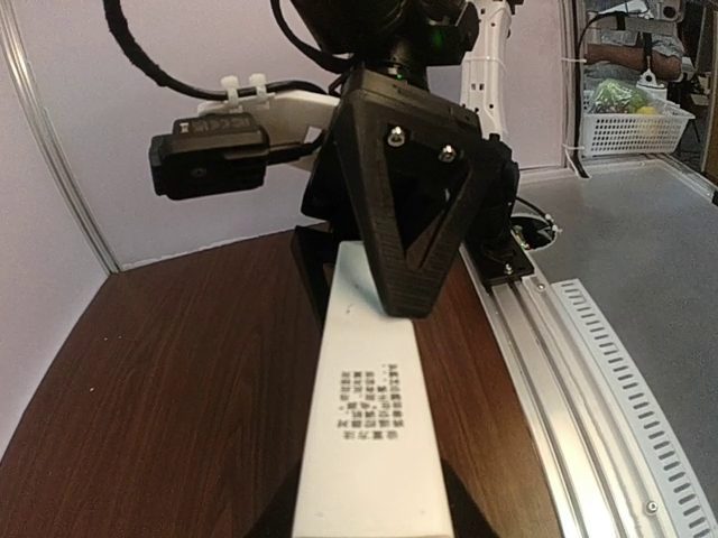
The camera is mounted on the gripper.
### Tell me the distance between point (x=132, y=144) and point (x=405, y=74). Use m.
Roughly 0.649 metres

### Tell me the distance between point (x=80, y=475) and point (x=266, y=266). Use m.
Roughly 0.408 metres

### Tell me the distance between point (x=62, y=122) and point (x=532, y=398). Use m.
Roughly 0.929 metres

### depth from camera for point (x=132, y=144)
Use m.
Roughly 0.604 metres

### Find the distance between point (x=623, y=326) and the camera. Use m.
Roughly 0.344 metres

### Which sits in front relative to the camera, point (x=532, y=398) or point (x=266, y=266)?
Point (x=532, y=398)

### Along the viewing direction, how far away is point (x=80, y=475)? Use m.
Roughly 0.313 metres

### What is the distance between the camera and point (x=405, y=74)? Use m.
Roughly 0.191 metres

